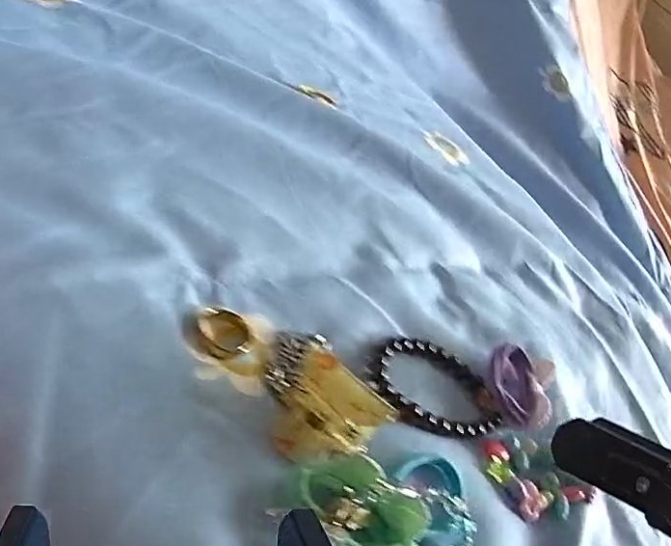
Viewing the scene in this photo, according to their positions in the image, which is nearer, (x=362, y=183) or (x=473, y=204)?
(x=362, y=183)

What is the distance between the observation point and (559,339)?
14.77 inches

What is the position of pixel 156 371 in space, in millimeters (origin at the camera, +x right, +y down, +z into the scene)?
(-64, 35, 204)

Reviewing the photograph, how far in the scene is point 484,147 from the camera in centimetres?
62.2

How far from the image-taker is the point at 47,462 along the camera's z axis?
0.515 ft

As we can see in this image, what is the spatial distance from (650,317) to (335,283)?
47.3 centimetres

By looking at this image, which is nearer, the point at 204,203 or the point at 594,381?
the point at 204,203

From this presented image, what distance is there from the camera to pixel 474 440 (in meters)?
0.266

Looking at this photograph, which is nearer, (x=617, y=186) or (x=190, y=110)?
(x=190, y=110)

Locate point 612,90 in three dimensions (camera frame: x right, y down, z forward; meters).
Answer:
(0.555, -0.361, 1.032)

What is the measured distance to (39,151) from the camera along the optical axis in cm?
25.7

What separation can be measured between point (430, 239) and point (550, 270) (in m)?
0.120

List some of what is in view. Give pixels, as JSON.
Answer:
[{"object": "green hair tie", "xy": [348, 500]}]

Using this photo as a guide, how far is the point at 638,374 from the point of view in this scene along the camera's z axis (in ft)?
1.359

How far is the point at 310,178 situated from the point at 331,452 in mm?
176

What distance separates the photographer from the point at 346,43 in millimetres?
544

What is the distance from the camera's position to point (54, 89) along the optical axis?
28.2 cm

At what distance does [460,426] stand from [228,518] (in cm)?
12.7
